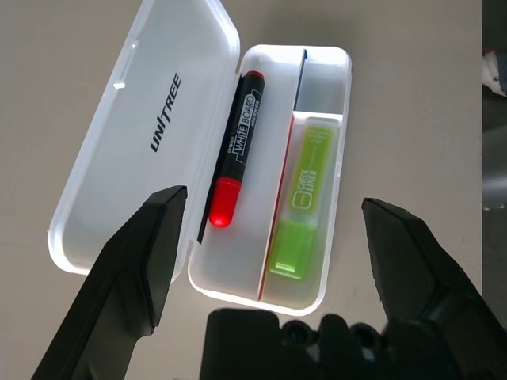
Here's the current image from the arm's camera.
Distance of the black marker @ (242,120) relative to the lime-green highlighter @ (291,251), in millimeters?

102 millimeters.

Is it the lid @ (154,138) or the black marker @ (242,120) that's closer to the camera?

The lid.

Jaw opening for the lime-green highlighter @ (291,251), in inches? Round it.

1 inch.

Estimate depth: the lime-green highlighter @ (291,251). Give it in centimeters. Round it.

20 centimeters.

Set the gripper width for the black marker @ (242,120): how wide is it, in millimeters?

17 millimeters.

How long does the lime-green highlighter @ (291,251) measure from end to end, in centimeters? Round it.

11 centimeters.

